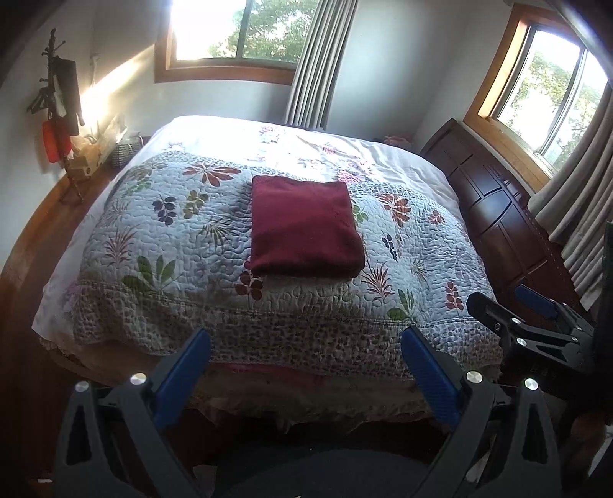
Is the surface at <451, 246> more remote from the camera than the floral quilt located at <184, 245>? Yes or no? Yes.
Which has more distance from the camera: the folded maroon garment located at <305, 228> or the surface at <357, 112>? The surface at <357, 112>.
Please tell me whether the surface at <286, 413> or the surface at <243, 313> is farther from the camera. The surface at <286, 413>.
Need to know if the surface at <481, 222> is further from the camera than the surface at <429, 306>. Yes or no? Yes.
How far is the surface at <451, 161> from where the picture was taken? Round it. 53 inches.
